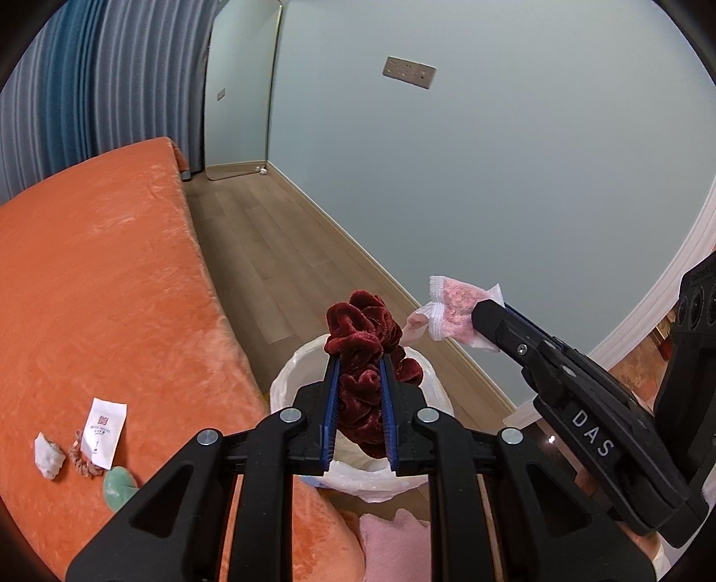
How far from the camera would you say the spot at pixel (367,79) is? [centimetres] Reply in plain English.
The spot at pixel (367,79) has a depth from the camera of 92.4 centimetres.
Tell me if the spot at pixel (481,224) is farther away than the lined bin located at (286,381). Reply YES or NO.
YES
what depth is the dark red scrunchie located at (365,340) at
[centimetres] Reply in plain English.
Looking through the camera, the dark red scrunchie located at (365,340) is about 11.3 centimetres away.
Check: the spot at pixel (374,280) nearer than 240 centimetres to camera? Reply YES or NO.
YES
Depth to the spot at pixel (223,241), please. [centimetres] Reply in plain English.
Measured from the camera, the spot at pixel (223,241) is 122.8 centimetres away.
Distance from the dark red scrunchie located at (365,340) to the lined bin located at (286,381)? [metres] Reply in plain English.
The straight-line distance between the lined bin located at (286,381) and the dark red scrunchie located at (365,340) is 0.258 metres.
